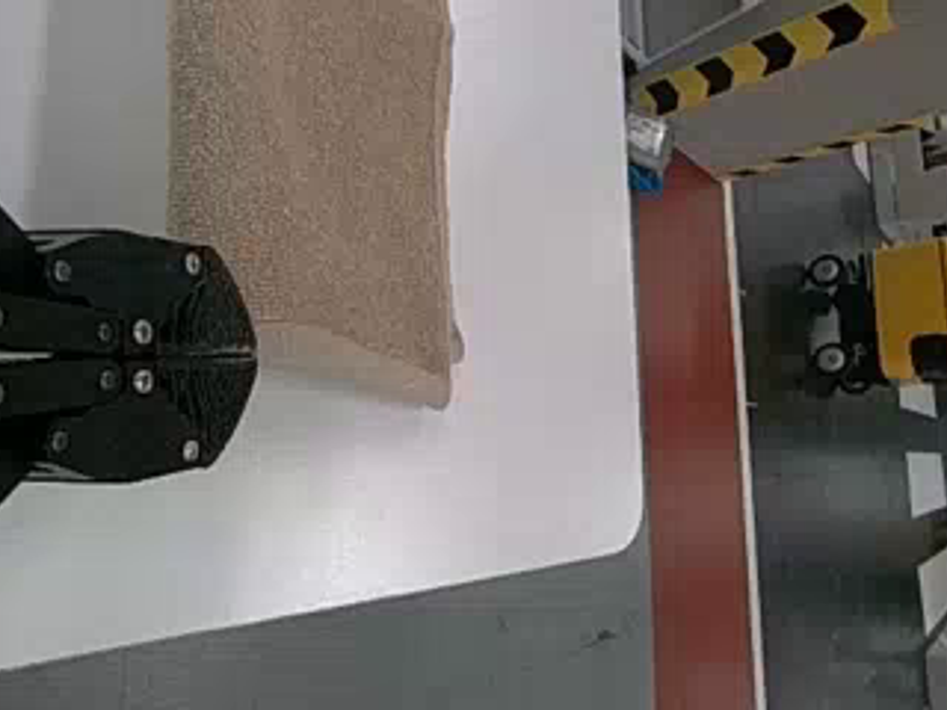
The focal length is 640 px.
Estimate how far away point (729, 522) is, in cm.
263.6
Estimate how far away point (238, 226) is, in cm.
24.2
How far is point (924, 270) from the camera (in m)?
3.37
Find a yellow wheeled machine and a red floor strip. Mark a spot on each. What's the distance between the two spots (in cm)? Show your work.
Yellow wheeled machine: pixel (892, 303), depth ≈ 343.1 cm
Red floor strip: pixel (702, 658), depth ≈ 232.8 cm
Difference across the image ≈ 198.2 cm
Depth difference = 343.1 - 232.8 = 110.3 cm
Distance = sqrt(difference across the image^2 + depth difference^2) = sqrt(198.2^2 + 110.3^2) = 226.8 cm
